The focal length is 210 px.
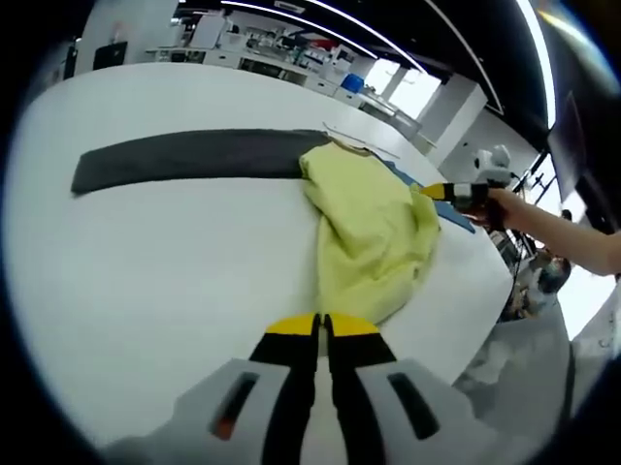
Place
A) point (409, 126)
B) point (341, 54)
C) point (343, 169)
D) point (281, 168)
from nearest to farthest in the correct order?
1. point (281, 168)
2. point (343, 169)
3. point (409, 126)
4. point (341, 54)

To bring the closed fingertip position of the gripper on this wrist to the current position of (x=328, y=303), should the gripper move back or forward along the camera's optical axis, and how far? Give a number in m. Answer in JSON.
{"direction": "forward", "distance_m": 0.026}

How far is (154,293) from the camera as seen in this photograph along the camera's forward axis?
10.6cm

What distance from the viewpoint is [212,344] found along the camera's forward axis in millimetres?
106

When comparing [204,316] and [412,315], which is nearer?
[204,316]

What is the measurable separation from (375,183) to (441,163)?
15.666 ft

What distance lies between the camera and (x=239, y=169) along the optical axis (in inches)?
9.10

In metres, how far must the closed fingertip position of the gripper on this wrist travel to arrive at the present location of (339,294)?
0.043

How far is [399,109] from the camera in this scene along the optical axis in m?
2.421

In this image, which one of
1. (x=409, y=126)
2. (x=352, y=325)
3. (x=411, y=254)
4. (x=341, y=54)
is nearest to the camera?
(x=352, y=325)

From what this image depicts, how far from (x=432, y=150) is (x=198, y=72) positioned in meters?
4.368

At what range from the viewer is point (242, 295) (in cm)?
14.0

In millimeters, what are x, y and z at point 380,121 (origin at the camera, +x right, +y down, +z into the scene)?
(383, -665, 1113)

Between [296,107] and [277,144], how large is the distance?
33.4 cm

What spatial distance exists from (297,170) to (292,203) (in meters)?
0.068

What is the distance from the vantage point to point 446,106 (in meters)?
3.163

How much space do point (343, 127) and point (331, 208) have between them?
0.465 m

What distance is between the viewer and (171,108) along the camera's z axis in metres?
0.275

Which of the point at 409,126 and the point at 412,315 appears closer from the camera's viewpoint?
the point at 412,315

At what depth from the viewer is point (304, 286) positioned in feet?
0.558

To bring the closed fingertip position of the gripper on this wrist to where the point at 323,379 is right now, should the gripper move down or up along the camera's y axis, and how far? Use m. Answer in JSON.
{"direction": "down", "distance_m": 0.061}

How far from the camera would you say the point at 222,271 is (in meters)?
0.145

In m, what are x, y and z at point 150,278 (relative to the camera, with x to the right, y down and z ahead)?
(-0.126, 0.038, 0.110)

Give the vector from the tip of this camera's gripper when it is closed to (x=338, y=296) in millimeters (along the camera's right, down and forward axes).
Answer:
(18, 6, 35)

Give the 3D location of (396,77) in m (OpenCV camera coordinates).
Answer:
(2.438, -4.797, 4.831)

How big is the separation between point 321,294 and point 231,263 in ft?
0.253
